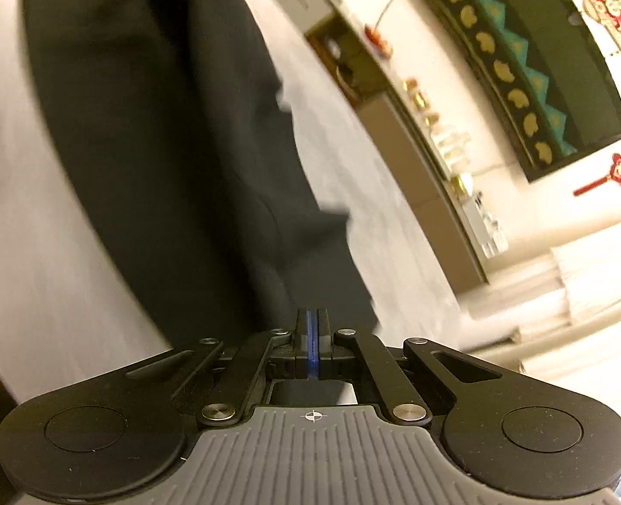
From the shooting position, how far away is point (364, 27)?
1.462 metres

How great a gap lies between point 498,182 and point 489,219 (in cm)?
23.9

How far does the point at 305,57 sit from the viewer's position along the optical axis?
56.6cm

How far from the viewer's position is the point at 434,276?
0.638 m

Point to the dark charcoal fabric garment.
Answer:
(168, 136)

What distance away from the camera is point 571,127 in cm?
123.7

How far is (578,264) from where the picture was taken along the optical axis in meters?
1.353

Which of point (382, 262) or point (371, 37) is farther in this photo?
point (371, 37)

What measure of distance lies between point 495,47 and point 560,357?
174.2 centimetres

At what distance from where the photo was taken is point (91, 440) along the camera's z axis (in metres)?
0.045

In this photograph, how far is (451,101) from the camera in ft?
5.218

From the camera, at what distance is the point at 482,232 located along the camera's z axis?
1.772 meters

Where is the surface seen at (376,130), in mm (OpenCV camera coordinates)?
(325, -606, 1511)

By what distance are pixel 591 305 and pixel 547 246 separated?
1.739ft

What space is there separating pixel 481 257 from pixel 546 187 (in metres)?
0.628

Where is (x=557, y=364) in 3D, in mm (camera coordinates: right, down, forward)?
(1386, 622, 1339)

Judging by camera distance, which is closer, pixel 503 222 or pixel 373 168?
pixel 373 168

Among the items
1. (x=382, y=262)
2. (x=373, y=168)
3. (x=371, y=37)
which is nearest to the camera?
(x=382, y=262)
